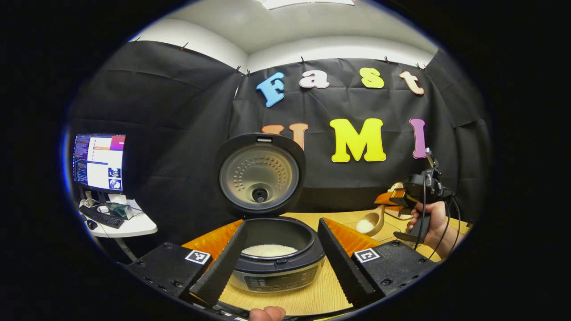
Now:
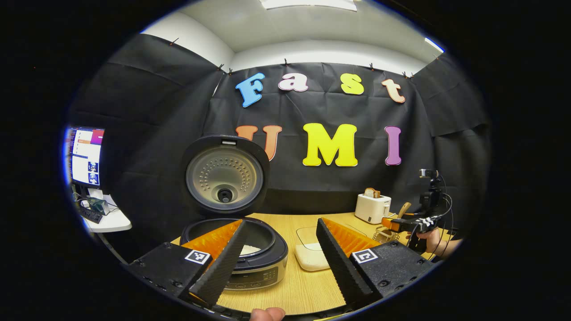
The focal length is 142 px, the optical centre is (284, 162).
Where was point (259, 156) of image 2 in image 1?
[295, 152]
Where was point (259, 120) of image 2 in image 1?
[284, 119]
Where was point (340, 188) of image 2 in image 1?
[370, 184]
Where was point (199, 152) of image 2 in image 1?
[233, 151]
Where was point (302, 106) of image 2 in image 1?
[326, 102]
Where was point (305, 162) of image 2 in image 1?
[334, 159]
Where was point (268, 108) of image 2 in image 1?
[292, 106]
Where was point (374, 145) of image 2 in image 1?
[400, 138]
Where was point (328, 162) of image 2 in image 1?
[357, 158]
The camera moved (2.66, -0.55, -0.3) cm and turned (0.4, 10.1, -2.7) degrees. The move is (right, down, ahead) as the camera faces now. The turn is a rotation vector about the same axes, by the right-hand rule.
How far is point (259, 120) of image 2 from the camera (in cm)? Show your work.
In image 1: (284, 119)
Lens distortion: too large to triangulate
Depth by eye ≈ 89.6 cm
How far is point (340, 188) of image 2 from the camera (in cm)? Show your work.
In image 1: (370, 184)
Lens distortion: too large to triangulate
Depth by eye ≈ 77.4 cm
